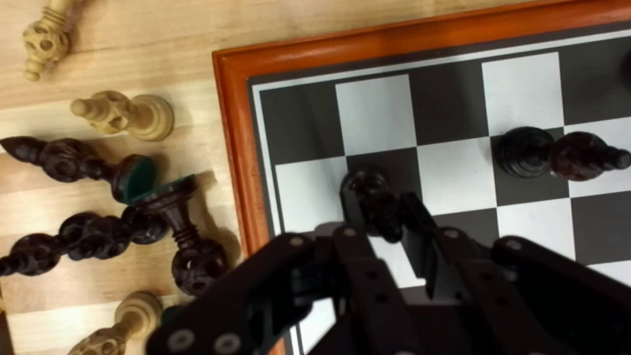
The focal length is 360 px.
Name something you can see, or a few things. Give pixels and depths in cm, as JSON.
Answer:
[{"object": "board", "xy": [452, 174], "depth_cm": 19.9}]

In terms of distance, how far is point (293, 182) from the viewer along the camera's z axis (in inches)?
7.95

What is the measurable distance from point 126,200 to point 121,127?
1.73 inches

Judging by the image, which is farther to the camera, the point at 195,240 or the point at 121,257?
the point at 121,257

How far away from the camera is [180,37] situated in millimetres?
216

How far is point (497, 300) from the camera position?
0.09 meters

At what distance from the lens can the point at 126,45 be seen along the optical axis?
0.22m

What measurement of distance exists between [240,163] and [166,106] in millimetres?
57

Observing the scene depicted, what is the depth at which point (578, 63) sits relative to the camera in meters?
0.19

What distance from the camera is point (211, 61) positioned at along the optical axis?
8.51 inches

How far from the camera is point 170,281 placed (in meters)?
0.23

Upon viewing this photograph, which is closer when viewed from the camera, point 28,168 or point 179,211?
point 179,211

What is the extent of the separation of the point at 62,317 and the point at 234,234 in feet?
0.42

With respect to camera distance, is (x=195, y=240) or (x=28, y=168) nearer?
(x=195, y=240)

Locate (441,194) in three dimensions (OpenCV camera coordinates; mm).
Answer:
(69, 9, 200)

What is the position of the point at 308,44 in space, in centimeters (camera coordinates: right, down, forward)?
(-0.5, -7.4, 20.1)

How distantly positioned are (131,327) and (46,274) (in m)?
0.07

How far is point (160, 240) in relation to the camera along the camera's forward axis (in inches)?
8.97
